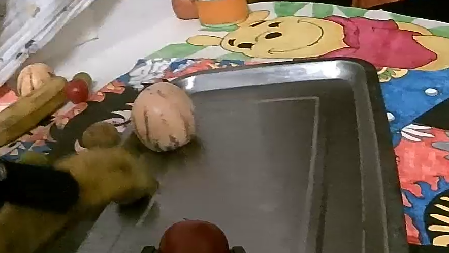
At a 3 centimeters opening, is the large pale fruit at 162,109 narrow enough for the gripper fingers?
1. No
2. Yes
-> 1.
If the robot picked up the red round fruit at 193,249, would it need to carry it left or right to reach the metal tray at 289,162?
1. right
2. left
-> 1.
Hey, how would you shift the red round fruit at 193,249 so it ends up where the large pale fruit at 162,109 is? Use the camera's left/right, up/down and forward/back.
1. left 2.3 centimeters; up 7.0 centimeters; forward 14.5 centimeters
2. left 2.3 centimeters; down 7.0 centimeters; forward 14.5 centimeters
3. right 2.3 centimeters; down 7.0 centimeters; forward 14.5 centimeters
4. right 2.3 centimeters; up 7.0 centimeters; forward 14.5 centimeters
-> 1.
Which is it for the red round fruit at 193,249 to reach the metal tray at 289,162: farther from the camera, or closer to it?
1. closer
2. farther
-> 2.
